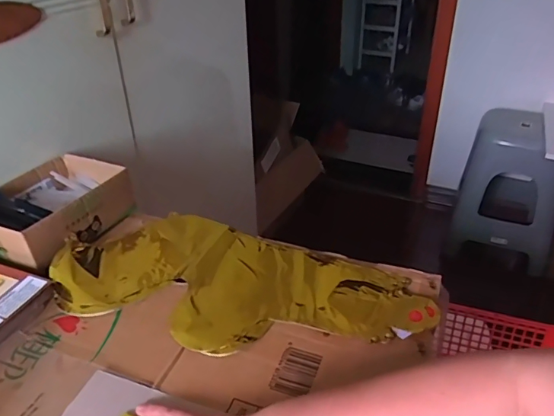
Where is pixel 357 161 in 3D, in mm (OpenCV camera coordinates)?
(506, -290, 2935)

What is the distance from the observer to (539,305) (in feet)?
6.840

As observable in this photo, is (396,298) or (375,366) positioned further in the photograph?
(396,298)

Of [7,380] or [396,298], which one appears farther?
[396,298]

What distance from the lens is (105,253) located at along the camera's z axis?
64.1cm

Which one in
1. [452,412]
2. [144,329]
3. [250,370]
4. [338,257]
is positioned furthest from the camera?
[338,257]

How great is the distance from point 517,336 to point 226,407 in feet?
2.296

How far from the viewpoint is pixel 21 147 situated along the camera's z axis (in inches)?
28.56

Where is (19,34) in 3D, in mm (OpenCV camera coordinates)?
(-347, -234, 652)

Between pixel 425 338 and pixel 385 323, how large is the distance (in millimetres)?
47

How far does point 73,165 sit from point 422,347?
0.582 meters

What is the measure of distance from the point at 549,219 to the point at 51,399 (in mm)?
1966

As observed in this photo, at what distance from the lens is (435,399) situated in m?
0.339

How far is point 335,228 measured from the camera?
2350 millimetres

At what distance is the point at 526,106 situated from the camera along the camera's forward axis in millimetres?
2204

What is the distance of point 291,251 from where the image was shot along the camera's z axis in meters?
0.629

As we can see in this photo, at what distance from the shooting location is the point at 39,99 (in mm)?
729

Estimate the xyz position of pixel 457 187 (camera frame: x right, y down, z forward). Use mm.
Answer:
(984, -114, 2515)

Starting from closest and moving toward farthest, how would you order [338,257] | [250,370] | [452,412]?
[452,412] < [250,370] < [338,257]

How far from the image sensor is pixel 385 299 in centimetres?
54.9

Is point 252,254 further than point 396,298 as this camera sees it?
Yes

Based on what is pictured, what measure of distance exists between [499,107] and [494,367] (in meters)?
2.190

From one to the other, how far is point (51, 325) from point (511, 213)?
2.519 meters
